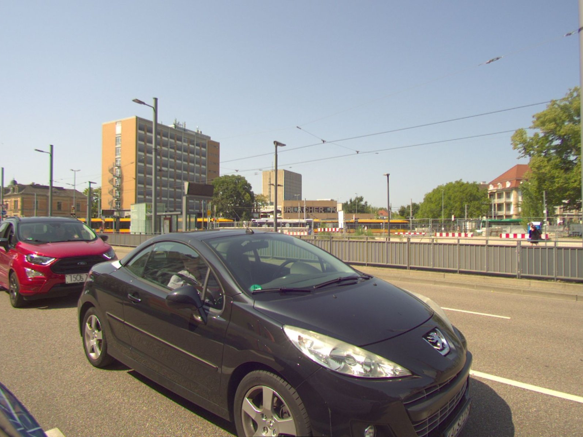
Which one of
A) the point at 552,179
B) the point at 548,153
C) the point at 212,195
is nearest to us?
the point at 212,195

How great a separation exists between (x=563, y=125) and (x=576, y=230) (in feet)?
57.5

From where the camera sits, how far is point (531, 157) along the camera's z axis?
53151 mm

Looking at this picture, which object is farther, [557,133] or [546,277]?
[557,133]

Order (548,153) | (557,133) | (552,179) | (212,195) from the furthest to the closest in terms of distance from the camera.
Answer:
(552,179), (548,153), (557,133), (212,195)

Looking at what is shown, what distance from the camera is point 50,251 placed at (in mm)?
6394

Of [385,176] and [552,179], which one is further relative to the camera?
[552,179]

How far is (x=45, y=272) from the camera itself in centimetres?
611

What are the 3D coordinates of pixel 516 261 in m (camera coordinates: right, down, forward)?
(5.55, 1.02, 8.94)

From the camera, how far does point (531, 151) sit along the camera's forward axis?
177ft

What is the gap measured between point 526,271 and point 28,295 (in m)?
10.4

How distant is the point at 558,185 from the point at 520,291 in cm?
5053

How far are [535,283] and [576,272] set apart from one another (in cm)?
84

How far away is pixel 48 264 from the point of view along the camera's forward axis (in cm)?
616

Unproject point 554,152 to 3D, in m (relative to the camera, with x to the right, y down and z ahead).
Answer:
(37.80, -9.24, 52.00)

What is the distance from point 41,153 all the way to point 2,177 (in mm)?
19916

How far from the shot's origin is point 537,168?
50583mm

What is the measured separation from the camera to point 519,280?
8.83 meters

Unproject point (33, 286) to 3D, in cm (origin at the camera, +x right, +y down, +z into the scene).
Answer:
(-434, 110, 613)

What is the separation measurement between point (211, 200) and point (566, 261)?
1622 cm

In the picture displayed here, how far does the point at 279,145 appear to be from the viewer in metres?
14.9

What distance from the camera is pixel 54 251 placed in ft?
21.1

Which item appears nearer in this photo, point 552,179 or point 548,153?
point 548,153
